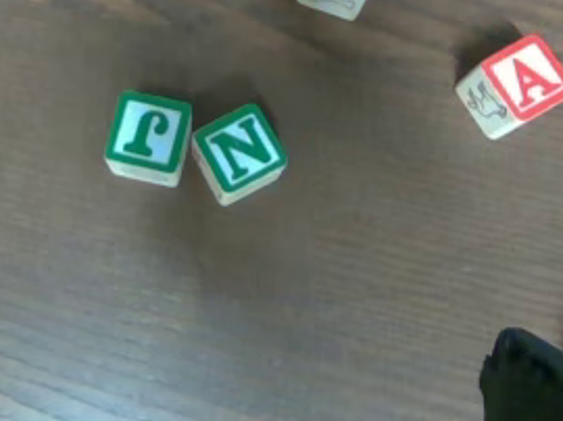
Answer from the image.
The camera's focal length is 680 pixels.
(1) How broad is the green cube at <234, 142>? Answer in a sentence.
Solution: My estimate is 33 mm.
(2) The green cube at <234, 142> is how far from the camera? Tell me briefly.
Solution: Depth: 271 mm.
